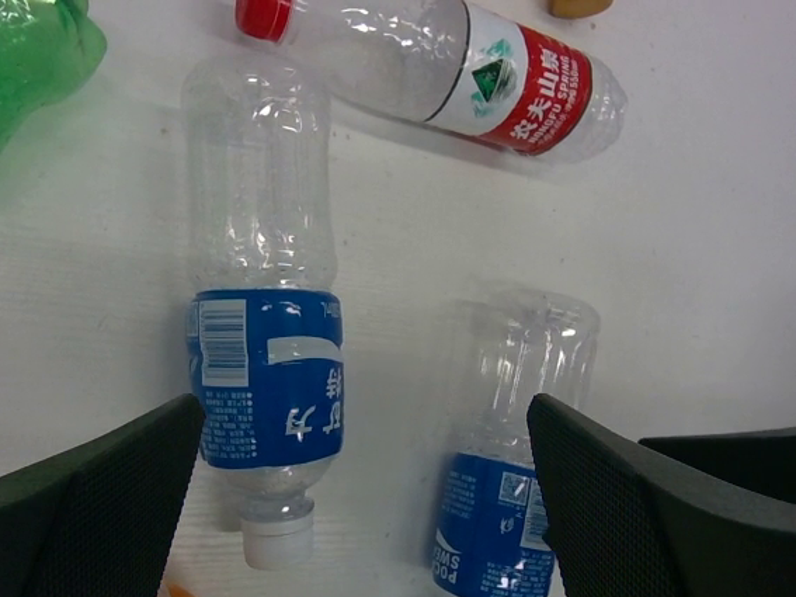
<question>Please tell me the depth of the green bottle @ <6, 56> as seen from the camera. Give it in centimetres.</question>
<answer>18.3 centimetres from the camera.</answer>
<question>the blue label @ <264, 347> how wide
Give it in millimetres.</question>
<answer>60 millimetres or so.</answer>
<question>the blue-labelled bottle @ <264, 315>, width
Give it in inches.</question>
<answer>My estimate is 2.4 inches.</answer>
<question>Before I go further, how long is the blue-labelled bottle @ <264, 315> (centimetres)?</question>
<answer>Best guess, 23.6 centimetres.</answer>
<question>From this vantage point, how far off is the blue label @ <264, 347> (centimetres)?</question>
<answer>About 20.7 centimetres.</answer>
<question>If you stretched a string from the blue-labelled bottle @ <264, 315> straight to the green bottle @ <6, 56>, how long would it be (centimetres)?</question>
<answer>approx 12.2 centimetres</answer>
